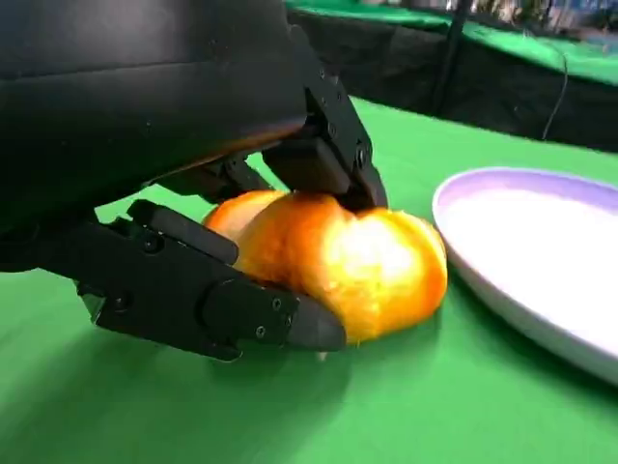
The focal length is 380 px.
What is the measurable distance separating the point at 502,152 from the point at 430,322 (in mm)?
312

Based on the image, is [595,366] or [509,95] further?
[509,95]

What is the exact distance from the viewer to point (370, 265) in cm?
12.8

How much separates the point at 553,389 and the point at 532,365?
0.035 feet

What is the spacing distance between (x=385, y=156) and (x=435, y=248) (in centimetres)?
21.6

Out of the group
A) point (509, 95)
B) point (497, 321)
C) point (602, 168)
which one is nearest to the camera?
point (497, 321)

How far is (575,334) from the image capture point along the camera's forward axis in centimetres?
13.1

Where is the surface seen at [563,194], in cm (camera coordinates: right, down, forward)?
(18.6, -2.9, 28.1)

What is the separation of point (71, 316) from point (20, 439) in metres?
0.048

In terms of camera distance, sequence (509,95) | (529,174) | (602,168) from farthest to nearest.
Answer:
(509,95), (602,168), (529,174)

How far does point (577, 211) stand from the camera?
26.9 centimetres

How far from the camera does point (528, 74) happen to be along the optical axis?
2.610 ft

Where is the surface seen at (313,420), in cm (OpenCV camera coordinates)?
(0.0, 5.8, 11.7)

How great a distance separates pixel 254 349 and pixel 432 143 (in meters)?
0.328

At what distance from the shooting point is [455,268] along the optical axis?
17.9 cm

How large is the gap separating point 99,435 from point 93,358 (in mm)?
30

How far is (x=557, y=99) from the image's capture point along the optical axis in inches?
31.06

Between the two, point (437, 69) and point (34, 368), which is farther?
point (437, 69)

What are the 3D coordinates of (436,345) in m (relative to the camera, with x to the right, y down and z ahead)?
(0.048, 0.044, 0.150)

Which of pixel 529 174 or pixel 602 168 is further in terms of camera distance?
pixel 602 168

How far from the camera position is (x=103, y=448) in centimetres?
10.3

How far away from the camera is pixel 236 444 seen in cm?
10.8

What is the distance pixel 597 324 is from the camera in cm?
16.7
